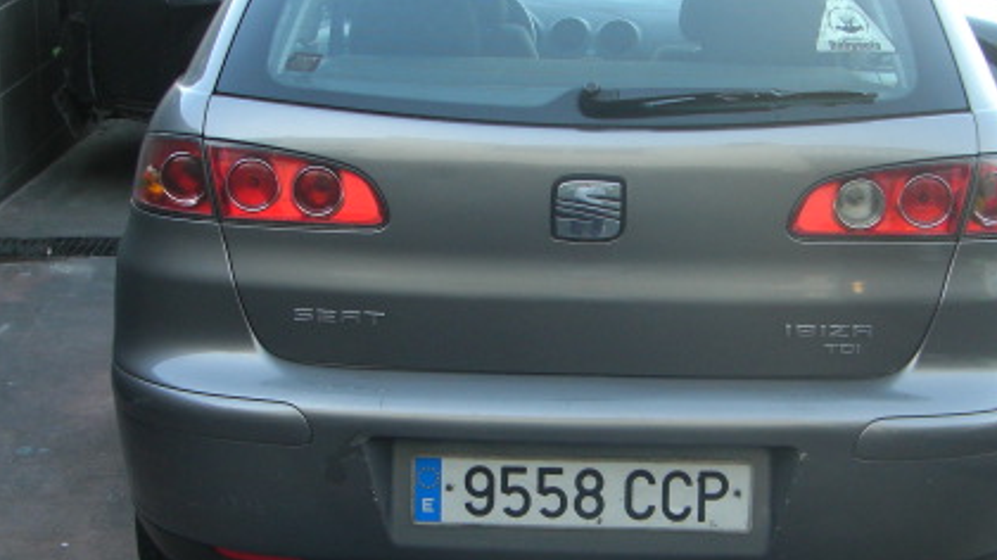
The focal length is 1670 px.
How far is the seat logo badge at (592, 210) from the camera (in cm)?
259.0
